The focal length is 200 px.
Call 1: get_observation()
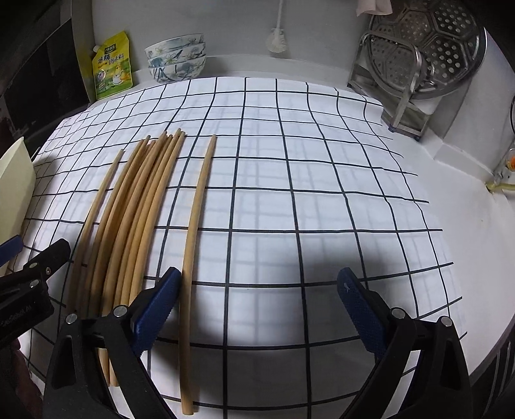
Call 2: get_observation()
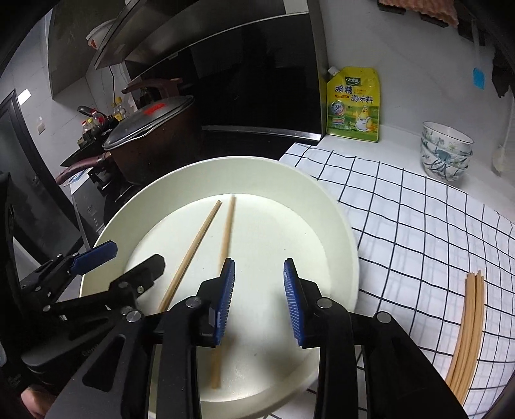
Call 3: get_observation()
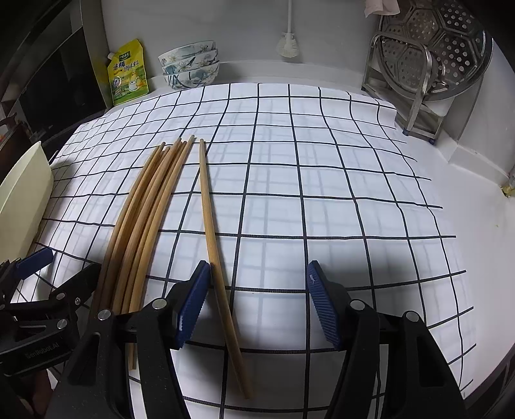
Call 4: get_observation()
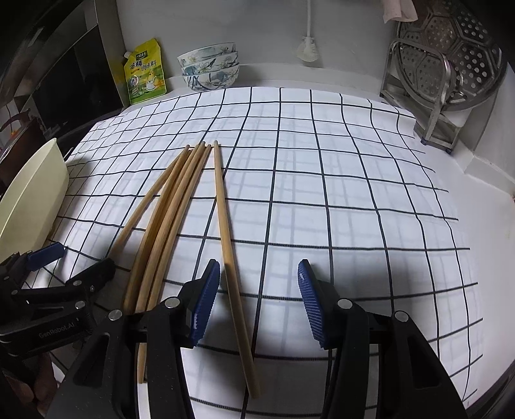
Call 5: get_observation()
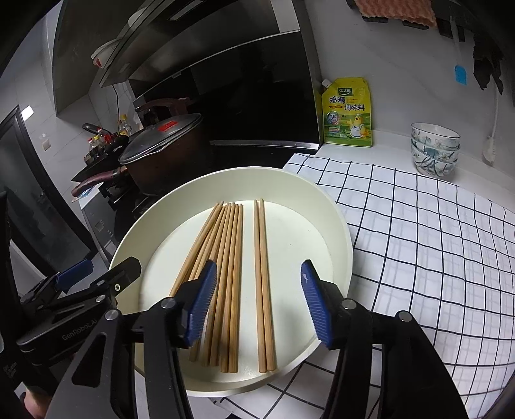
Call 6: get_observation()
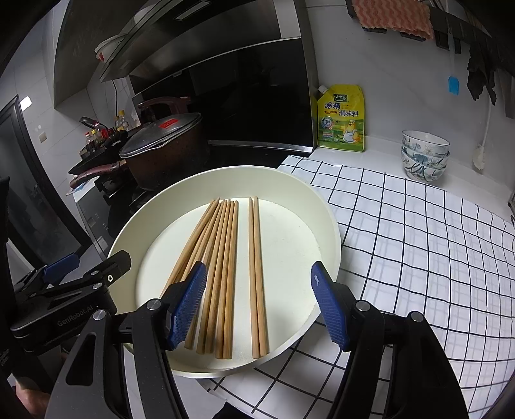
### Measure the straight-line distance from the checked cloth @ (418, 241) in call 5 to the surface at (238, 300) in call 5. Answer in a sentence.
Measured in 3D, the distance from the checked cloth @ (418, 241) in call 5 to the surface at (238, 300) in call 5 is 255 millimeters.

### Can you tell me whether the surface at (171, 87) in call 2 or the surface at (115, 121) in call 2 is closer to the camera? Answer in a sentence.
In the comparison between the surface at (171, 87) in call 2 and the surface at (115, 121) in call 2, the closer to the camera is the surface at (171, 87) in call 2.

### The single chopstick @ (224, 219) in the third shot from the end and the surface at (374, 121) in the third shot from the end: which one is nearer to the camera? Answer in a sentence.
The nearer to the camera, of the single chopstick @ (224, 219) in the third shot from the end and the surface at (374, 121) in the third shot from the end, is the single chopstick @ (224, 219) in the third shot from the end.

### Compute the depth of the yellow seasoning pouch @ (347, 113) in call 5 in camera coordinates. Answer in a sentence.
The yellow seasoning pouch @ (347, 113) in call 5 sits 395 millimeters from the camera.

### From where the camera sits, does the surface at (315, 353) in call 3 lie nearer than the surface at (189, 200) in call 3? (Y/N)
Y

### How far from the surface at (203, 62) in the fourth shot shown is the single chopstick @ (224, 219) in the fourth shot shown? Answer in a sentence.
Between the single chopstick @ (224, 219) in the fourth shot shown and the surface at (203, 62) in the fourth shot shown, the distance is 295 millimeters.

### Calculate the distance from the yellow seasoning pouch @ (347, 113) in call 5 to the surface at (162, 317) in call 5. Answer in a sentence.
The 3D distance between the yellow seasoning pouch @ (347, 113) in call 5 and the surface at (162, 317) in call 5 comes to 511 millimeters.

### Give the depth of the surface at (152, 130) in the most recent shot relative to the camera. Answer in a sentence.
The estimated depth of the surface at (152, 130) in the most recent shot from the camera is 301 millimeters.

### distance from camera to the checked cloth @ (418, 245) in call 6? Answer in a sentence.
As far as I can tell, the checked cloth @ (418, 245) in call 6 is 226 millimeters from the camera.

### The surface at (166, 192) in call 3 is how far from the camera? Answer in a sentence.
Seen from the camera, the surface at (166, 192) in call 3 lies at a depth of 161 millimeters.

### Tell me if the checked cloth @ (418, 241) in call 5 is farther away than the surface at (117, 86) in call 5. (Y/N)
N

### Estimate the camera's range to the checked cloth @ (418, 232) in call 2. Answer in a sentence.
From the lens, the checked cloth @ (418, 232) in call 2 is about 207 millimeters away.

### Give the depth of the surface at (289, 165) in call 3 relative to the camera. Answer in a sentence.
From the lens, the surface at (289, 165) in call 3 is about 181 millimeters away.

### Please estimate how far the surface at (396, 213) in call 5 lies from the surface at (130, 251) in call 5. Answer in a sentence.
A string stretched from the surface at (396, 213) in call 5 to the surface at (130, 251) in call 5 would measure 407 millimeters.

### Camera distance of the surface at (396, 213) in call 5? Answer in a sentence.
The distance from the camera to the surface at (396, 213) in call 5 is 257 millimeters.

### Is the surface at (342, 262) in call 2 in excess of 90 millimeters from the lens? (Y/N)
Y

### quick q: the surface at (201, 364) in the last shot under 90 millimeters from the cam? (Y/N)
N

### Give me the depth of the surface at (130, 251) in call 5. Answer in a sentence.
The distance from the camera to the surface at (130, 251) in call 5 comes out to 242 millimeters.

